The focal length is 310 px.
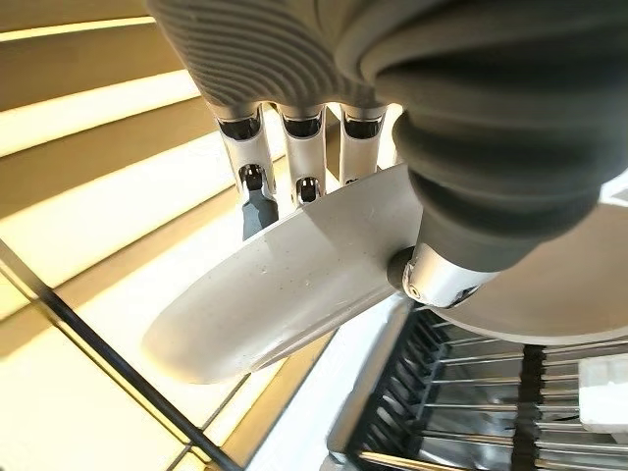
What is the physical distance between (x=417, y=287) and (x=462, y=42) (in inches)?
3.01

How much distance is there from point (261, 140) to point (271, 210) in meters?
0.033

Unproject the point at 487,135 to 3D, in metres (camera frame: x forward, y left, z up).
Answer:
(0.051, -0.027, 0.019)

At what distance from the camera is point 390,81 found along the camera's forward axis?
0.184 ft

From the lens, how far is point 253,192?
0.147 metres

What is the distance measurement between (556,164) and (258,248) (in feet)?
0.261

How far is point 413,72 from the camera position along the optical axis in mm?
52

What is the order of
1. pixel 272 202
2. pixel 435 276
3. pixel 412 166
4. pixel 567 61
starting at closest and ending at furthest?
pixel 567 61 → pixel 412 166 → pixel 435 276 → pixel 272 202

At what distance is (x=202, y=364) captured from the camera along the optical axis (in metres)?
0.118

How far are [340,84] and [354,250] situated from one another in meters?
0.054

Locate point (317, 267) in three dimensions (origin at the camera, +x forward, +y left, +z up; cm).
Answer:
(11.0, 0.2, -0.5)

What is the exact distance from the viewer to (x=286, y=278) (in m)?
0.108

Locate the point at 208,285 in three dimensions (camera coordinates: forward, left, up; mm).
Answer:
(104, 38, -11)

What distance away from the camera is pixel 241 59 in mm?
75

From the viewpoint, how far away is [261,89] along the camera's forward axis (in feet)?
0.291

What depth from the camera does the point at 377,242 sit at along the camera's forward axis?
115 mm

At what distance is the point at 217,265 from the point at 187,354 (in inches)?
1.56

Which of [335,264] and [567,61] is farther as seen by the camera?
[335,264]

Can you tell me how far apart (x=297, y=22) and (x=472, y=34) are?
0.115 feet

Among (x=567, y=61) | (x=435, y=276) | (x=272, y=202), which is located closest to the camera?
(x=567, y=61)

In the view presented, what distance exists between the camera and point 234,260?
0.101 metres

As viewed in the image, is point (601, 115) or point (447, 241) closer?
point (601, 115)
